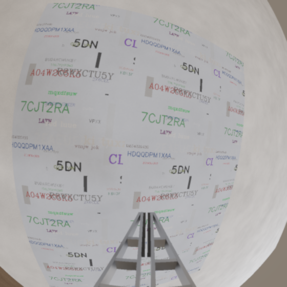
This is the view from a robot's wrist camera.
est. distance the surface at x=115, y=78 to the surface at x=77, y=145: 5.1 cm
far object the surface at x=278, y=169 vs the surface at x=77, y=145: The surface at x=278, y=169
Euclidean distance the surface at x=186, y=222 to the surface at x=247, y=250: 27.3 cm
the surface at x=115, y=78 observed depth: 9.2 cm
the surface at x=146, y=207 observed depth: 11.2 cm
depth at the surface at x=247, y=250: 22.0 cm
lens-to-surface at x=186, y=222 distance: 13.0 cm
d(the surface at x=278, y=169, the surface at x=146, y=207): 27.3 cm
